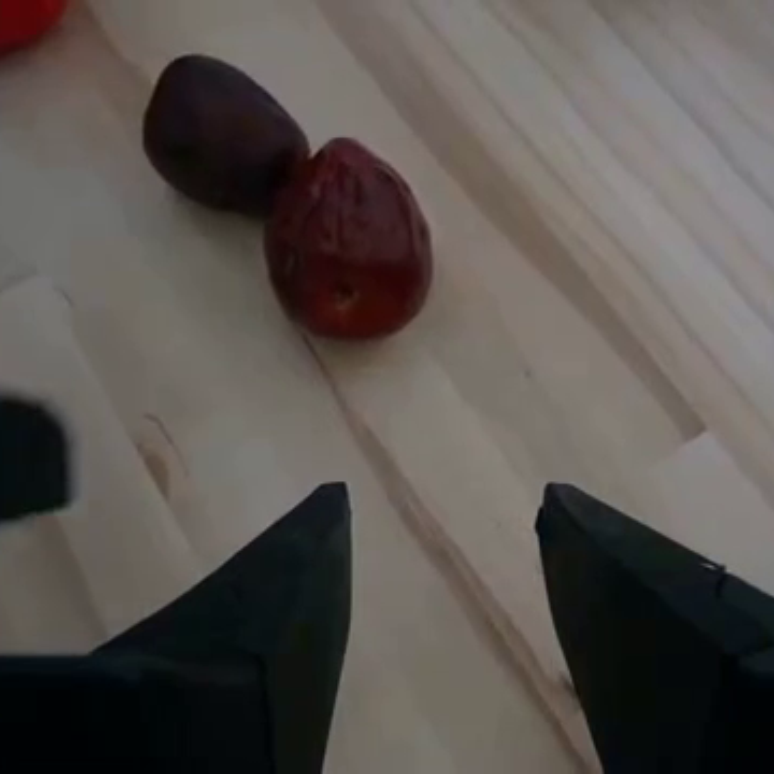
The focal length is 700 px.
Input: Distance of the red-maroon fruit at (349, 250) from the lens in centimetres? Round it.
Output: 28
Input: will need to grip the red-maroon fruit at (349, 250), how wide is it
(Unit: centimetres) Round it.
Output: 8
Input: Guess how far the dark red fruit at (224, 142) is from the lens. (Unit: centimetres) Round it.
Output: 31
